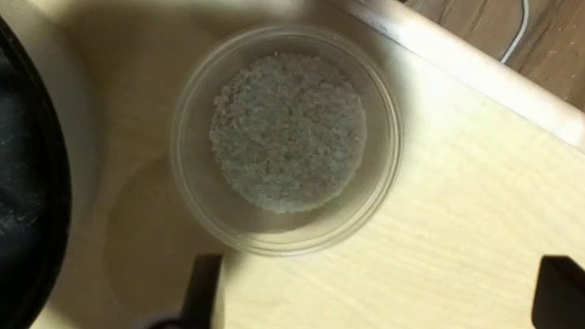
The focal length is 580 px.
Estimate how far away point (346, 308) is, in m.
0.452
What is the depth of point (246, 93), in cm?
38.7
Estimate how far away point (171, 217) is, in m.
0.422
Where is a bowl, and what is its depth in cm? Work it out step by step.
Position in the image: (263, 232)
Edges: (170, 140), (400, 140)
Apparent span = 400 - 170 = 230 px
Real span ≈ 15.9 cm
Distance = focal length × real span / apparent span = 580 × 15.9 / 230 = 40.1 cm
